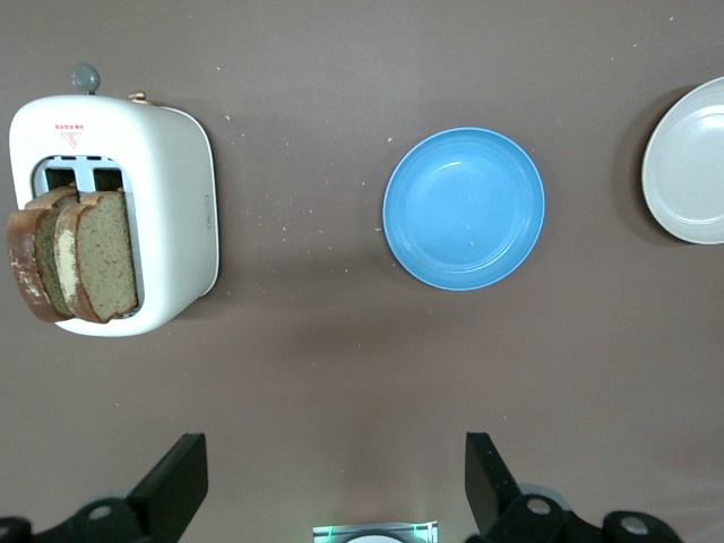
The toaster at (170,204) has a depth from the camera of 410 millimetres.
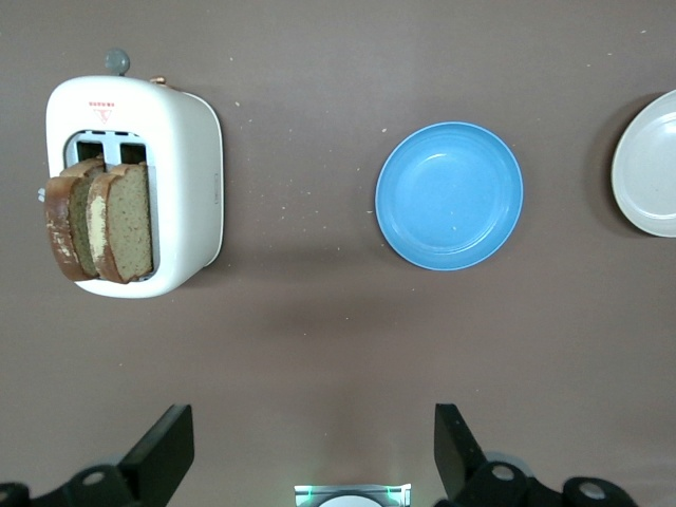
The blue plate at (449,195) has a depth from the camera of 563 millimetres.
